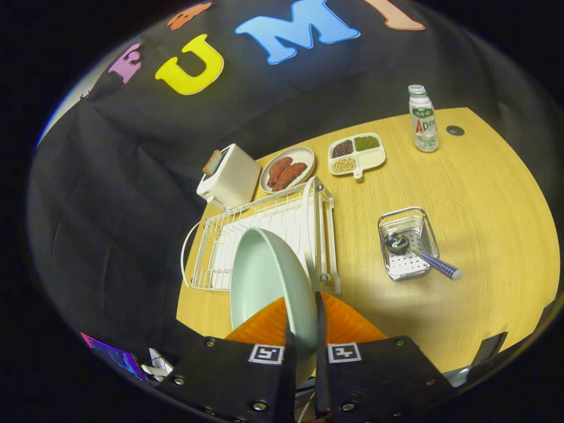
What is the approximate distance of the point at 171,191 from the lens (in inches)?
38.40

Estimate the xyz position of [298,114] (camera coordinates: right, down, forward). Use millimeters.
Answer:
(50, -430, 658)

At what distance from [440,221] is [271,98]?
693 millimetres

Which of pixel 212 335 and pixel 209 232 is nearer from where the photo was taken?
pixel 212 335

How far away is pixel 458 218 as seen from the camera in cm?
24.1

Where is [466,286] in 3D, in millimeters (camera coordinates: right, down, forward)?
(282, 134, 170)

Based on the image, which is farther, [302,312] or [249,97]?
[249,97]

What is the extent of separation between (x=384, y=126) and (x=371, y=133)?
78 millimetres

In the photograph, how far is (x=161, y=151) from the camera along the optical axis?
0.832 meters

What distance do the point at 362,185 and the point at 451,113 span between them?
0.472 m

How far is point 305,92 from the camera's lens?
565mm

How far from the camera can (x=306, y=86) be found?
1.776 ft

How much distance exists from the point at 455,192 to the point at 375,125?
1.268 feet

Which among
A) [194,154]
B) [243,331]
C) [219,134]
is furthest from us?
[194,154]

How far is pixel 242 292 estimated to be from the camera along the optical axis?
24.2cm

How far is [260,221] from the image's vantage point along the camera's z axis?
537mm

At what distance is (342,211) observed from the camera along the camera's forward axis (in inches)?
16.33

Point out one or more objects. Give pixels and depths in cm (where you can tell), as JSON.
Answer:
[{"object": "small metal basket", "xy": [407, 244], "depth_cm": 25.5}, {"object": "divided tray", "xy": [356, 154], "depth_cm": 46.8}, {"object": "bottle", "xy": [422, 120], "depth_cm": 28.0}, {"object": "plate", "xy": [272, 276]}, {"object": "toaster", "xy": [228, 175], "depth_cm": 57.7}, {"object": "wooden table", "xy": [457, 305], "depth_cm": 16.3}]
